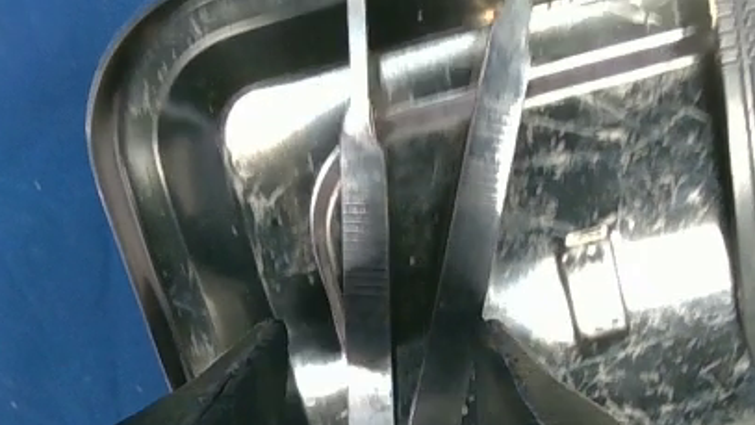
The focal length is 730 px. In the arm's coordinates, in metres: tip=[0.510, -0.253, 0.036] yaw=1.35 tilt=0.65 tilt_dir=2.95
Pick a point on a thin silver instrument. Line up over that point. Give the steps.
Thin silver instrument: pixel (440, 398)
Going straight down, the gripper lands at: (385, 313)
Error right in the image ≈ 0.013 m
Error up in the image ≈ -0.021 m
Image right, in the arm's axes = (cos(yaw), sin(yaw)) = (cos(1.35), sin(1.35)) = (0.219, 0.976)
Image up, in the arm's axes = (-sin(yaw), cos(yaw)) = (-0.976, 0.219)
Move = error right × image right + error up × image up = 0.013 × (0.219, 0.976) + (-0.021) × (-0.976, 0.219) = (0.023, 0.008) m
Goal = tip + move = (0.510, -0.253) + (0.023, 0.008) = (0.533, -0.245) m
Length of the move = √(0.023² + 0.008²) = 0.024 m
Lined up to begin with (within 0.02 m)? 0.024 ≥ 0.02, so no
